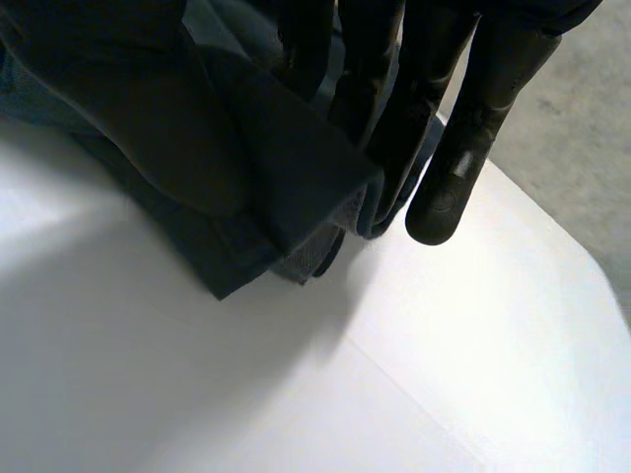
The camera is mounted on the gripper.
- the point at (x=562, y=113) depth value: 55.6 centimetres.
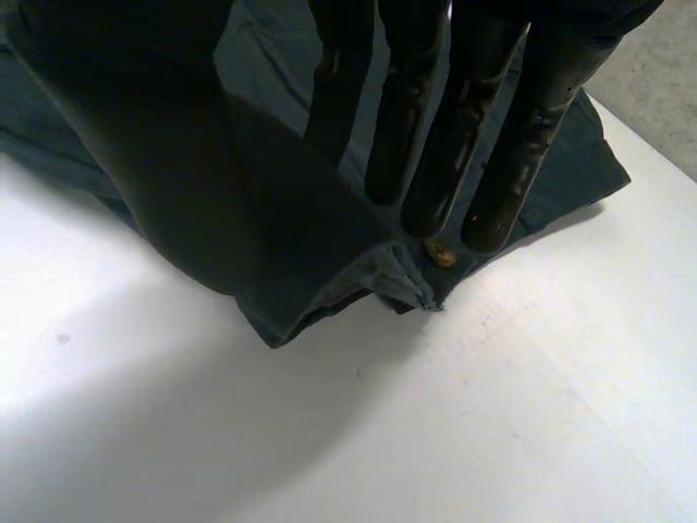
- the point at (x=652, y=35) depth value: 57.0 centimetres.
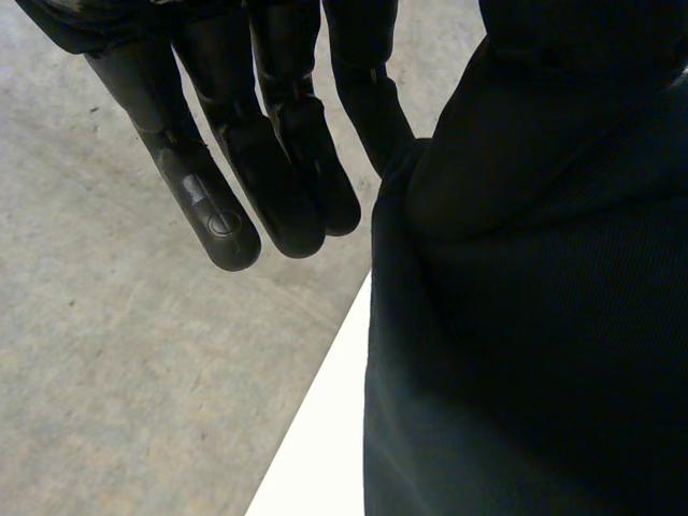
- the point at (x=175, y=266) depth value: 54.5 centimetres.
